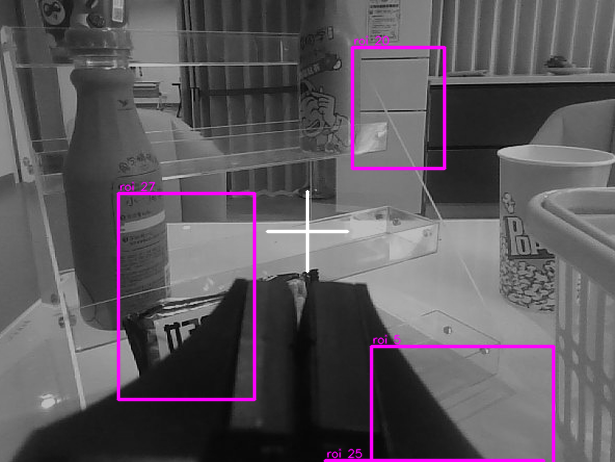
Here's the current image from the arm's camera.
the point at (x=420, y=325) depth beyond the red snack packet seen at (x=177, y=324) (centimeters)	24.4
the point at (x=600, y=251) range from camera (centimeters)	26.7
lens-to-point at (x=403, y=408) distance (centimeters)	7.6
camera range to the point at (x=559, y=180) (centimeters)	54.1
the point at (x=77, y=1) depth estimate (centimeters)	42.5
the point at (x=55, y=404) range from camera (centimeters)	45.2
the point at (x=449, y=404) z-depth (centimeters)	44.9
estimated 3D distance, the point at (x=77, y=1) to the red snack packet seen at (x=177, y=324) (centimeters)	29.3
